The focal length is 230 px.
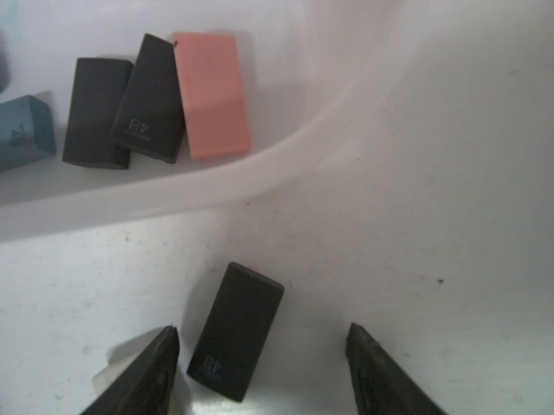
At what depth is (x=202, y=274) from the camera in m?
0.10

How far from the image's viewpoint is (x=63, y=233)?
10.3cm

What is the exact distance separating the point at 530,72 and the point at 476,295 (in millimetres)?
95

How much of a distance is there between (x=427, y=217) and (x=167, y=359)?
0.12m

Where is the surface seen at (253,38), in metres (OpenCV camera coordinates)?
(-0.012, -0.075, 0.110)

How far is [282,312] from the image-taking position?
0.10 m

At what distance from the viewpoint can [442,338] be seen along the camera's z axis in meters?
0.10

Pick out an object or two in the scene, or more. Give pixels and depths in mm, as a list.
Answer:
- black eraser [236, 323]: 93 mm

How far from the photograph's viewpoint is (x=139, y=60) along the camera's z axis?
0.304 ft

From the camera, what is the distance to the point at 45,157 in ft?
0.33

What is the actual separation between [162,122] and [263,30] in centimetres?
6.3

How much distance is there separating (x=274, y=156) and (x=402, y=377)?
85mm

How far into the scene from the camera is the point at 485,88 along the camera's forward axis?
110 millimetres

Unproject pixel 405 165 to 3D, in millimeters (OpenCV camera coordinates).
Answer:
(56, -18, 107)

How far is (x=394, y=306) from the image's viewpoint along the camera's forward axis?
0.10 meters
